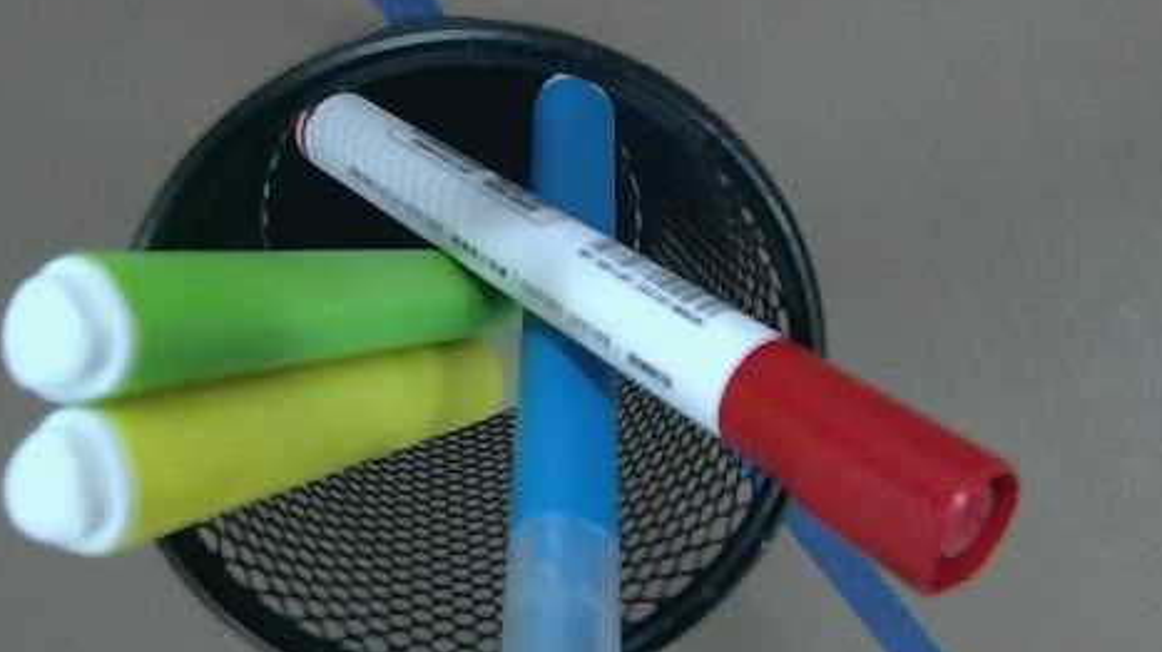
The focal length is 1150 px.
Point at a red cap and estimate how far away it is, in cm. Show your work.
Location: (892, 479)
Opposite edges: (829, 523), (897, 404)
Apparent span = sqrt((897 - 829)^2 + (523 - 404)^2) = 137 px
Actual span: about 1.5 cm
Distance = focal length * actual span / apparent span = 1150 * 1.5 / 137 = 12.6 cm
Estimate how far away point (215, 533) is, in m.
0.15
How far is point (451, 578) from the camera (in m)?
0.17
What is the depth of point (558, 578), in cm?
13.5
